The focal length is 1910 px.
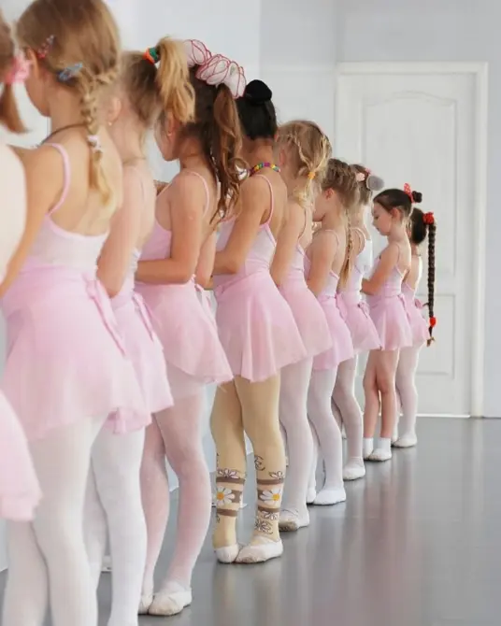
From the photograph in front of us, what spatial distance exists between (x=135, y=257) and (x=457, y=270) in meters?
9.52

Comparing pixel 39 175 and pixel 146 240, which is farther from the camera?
pixel 146 240

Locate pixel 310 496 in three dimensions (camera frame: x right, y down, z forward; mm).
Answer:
(248, 754, 7837)

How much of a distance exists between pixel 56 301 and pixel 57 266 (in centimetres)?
7

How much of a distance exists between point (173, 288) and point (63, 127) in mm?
1403

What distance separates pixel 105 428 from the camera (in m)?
3.99

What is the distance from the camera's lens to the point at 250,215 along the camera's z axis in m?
5.83

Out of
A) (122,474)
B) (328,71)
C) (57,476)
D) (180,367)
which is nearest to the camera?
(57,476)

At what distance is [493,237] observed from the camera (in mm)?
13749

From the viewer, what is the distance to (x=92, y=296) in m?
3.66

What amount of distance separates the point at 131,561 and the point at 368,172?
5.25m

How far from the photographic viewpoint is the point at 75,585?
11.1ft

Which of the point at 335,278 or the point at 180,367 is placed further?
the point at 335,278

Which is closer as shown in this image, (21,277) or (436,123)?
(21,277)

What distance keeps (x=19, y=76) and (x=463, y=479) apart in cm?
599

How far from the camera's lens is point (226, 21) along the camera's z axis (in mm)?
9552

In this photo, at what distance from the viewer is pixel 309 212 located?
22.4 feet

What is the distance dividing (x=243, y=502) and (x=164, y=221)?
319 cm

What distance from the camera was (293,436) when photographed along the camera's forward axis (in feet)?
22.1

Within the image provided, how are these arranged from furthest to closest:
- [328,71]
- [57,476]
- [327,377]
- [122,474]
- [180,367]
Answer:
1. [328,71]
2. [327,377]
3. [180,367]
4. [122,474]
5. [57,476]

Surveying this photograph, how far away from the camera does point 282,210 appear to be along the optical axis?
20.0ft

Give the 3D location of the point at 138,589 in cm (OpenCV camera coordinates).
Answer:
(-25, 61, 420)

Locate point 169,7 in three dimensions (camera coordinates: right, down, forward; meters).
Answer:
(-0.35, -1.32, 8.22)
